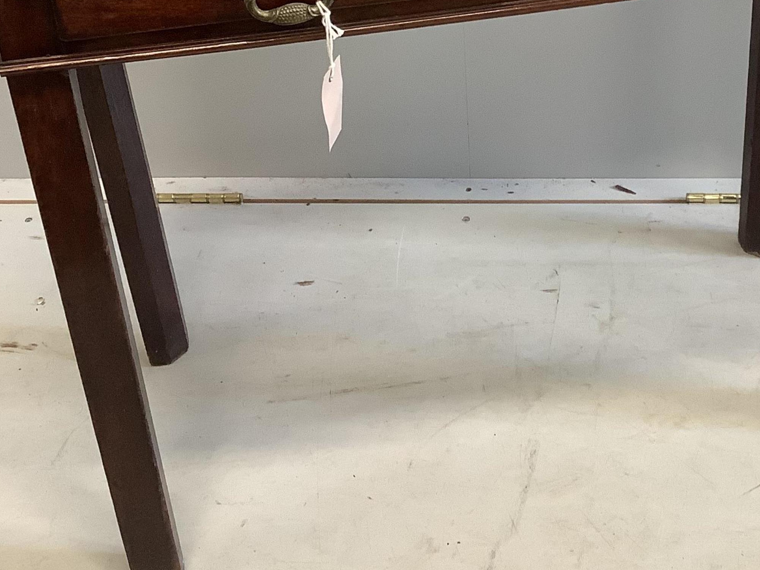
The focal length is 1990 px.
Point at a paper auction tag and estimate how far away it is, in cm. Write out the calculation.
Pixel: (330, 80)
Edge pixels: (324, 4), (330, 148)
Size in pixels = sqrt((330 - 324)^2 + (148 - 4)^2) = 144 px
Real size: about 11.1 cm
Distance from the camera = focal length * real size / size in pixels = 1990 * 11.1 / 144 = 153.4 cm
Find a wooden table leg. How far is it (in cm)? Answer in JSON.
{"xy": [98, 319], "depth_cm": 159.0}
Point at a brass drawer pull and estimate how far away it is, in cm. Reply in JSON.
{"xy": [286, 12], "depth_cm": 148.5}
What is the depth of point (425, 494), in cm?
180.9
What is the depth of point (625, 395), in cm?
192.5
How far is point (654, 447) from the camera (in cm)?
185.8
